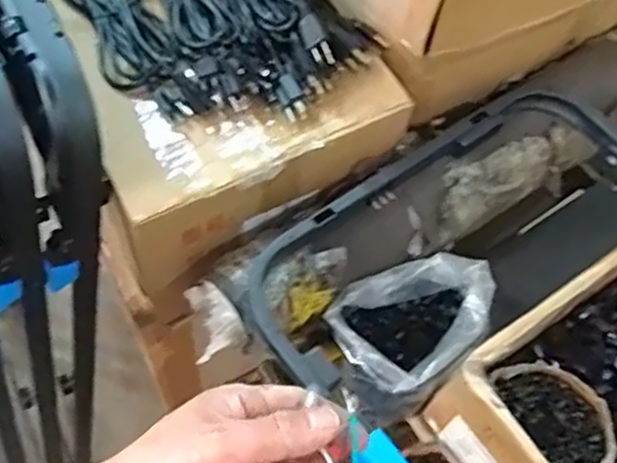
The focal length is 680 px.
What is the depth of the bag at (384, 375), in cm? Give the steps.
Edge pixels: (336, 344), (495, 282)
True size: about 20.6 cm
Size in pixels = sqrt((495 - 336)^2 + (344 - 282)^2) = 171 px
Distance = focal length * true size / size in pixels = 680 * 20.6 / 171 = 81.9 cm
